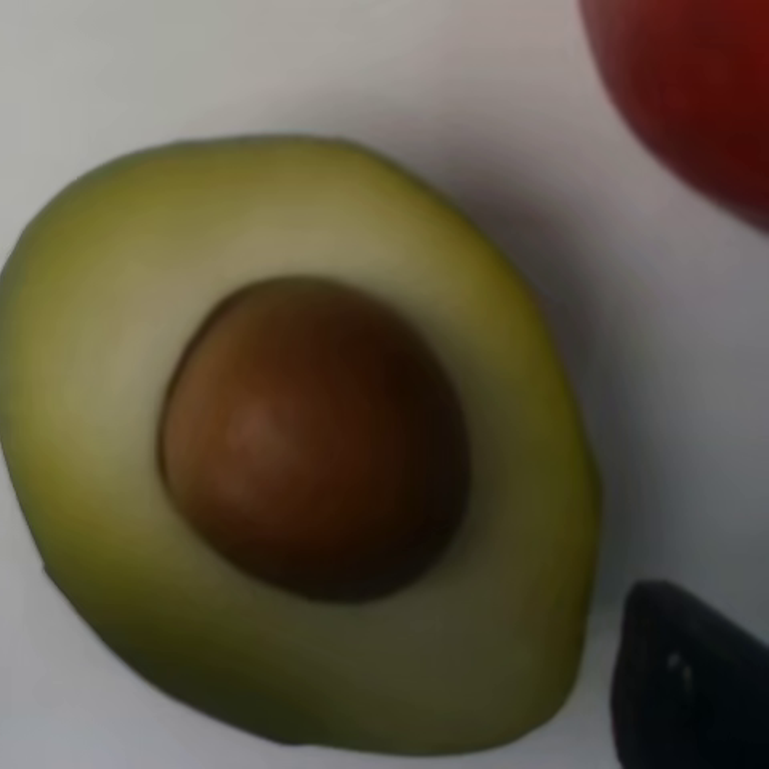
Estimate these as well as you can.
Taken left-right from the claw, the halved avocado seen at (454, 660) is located 0.02m right.
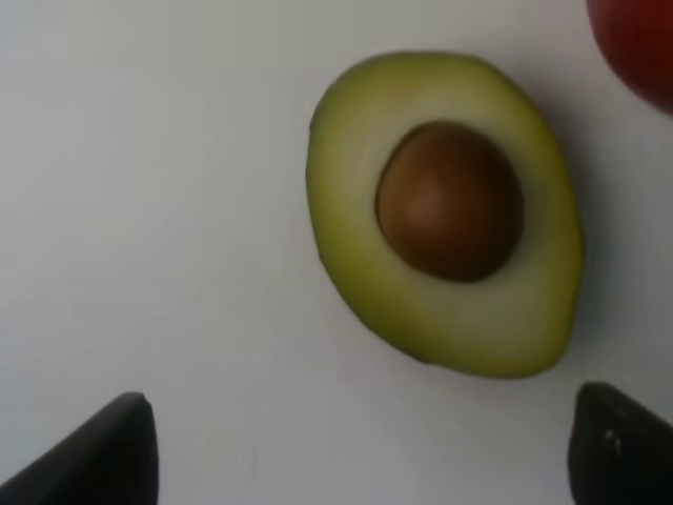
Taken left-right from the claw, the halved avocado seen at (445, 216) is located 0.02m right.
